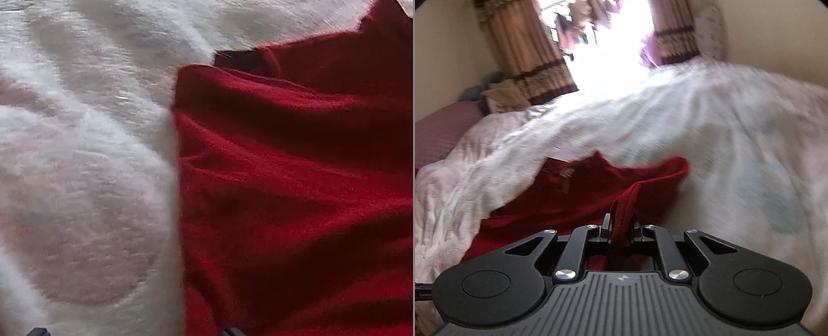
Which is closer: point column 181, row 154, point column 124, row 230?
Pretty sure it's point column 124, row 230.
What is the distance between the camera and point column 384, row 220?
18.5 cm from the camera.
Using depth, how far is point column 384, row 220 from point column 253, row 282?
My estimate is 6.7 cm.
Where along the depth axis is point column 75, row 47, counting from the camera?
I'd say 32.0 cm.
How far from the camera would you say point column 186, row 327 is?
It's roughly 16.1 cm from the lens.
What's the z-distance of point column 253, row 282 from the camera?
Around 17.5 cm.
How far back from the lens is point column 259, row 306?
17.1 cm, roughly.
